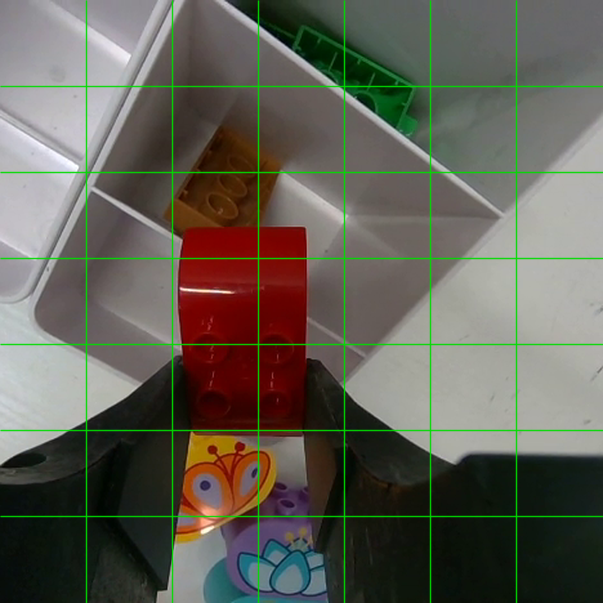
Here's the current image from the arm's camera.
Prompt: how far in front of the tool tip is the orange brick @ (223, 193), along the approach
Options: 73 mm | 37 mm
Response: 73 mm

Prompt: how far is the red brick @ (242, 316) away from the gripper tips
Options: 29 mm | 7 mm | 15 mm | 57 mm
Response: 29 mm

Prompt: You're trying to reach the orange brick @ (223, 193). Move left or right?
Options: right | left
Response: left

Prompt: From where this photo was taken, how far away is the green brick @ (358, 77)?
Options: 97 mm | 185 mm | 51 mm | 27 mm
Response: 185 mm

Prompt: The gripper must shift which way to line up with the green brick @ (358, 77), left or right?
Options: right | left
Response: right

